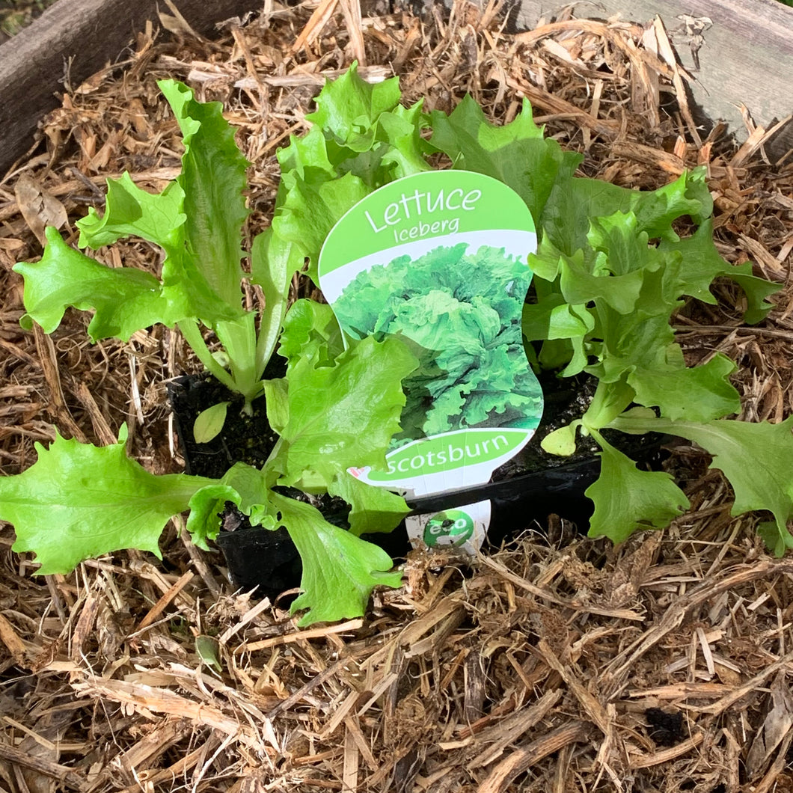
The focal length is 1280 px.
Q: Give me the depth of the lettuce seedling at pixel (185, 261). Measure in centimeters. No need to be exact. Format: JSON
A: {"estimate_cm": 36}
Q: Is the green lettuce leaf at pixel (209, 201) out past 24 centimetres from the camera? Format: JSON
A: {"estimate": true}
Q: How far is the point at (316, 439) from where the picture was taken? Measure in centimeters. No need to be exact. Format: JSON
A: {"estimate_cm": 35}
